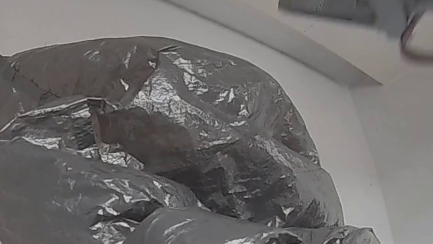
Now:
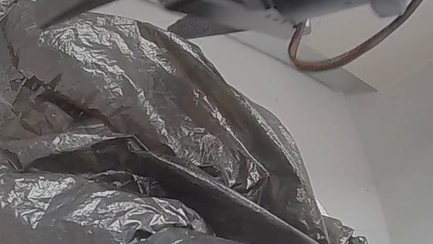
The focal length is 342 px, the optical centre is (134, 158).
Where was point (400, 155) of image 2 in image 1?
[404, 150]
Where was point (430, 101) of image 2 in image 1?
out of view
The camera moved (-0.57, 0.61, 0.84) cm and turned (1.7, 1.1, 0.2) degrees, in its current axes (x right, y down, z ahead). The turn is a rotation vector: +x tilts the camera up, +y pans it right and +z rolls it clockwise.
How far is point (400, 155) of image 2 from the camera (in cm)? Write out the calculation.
Match in image 1: (404, 150)
Lens distortion: too large to triangulate
Depth by eye ≈ 80.7 cm
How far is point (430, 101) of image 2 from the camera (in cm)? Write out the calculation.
Match in image 1: out of view, so can't triangulate
Depth by eye ≈ 73.8 cm
